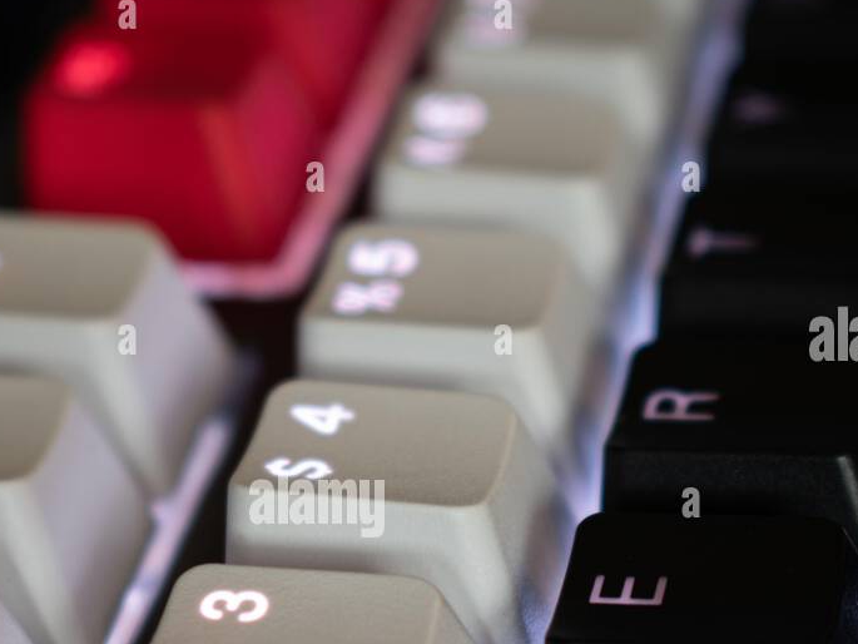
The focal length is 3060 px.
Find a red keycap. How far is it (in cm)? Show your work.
Location: (172, 137)
Edges: (25, 104), (306, 166)
Size in the image = √((306 − 25)² + (166 − 104)²) = 288 px
Actual size ≈ 1.7 cm
Depth = focal length × actual size ÷ size in the image = 3060 × 1.7 ÷ 288 = 18.1 cm
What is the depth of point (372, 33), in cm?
19.6
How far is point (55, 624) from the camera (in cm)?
15.2
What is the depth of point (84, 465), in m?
0.15
